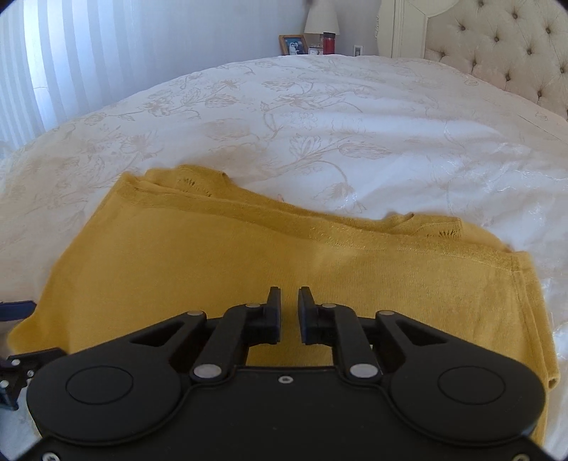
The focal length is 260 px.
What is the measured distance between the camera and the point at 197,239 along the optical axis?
0.21 metres

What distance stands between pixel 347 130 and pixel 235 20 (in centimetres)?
131.1

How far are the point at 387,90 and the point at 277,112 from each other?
0.910ft

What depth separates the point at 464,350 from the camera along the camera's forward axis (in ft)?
0.18

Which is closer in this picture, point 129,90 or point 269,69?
point 269,69

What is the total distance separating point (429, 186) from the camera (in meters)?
0.26

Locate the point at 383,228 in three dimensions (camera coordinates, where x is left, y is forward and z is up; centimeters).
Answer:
(-8.2, 21.8, 0.3)

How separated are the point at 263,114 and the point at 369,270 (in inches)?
11.96

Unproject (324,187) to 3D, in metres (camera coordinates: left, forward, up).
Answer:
(-0.036, 0.252, 0.044)

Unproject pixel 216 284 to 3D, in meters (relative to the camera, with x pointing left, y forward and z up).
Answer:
(0.050, 0.178, -0.036)

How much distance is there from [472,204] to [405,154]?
101 millimetres

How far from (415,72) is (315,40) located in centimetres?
90.5

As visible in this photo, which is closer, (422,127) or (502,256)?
(502,256)

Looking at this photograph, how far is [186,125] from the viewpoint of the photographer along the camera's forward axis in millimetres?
366

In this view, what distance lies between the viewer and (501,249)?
197mm

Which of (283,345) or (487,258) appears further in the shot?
(487,258)

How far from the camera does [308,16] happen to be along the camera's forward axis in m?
1.17

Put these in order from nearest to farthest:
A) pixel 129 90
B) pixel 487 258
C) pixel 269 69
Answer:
pixel 487 258 < pixel 269 69 < pixel 129 90

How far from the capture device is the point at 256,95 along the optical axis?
0.44m

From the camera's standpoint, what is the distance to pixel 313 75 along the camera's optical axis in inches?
21.46

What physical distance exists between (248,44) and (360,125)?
1307mm

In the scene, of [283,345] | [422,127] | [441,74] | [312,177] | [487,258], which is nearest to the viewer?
[283,345]

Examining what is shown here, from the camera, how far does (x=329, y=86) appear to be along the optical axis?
0.48 meters
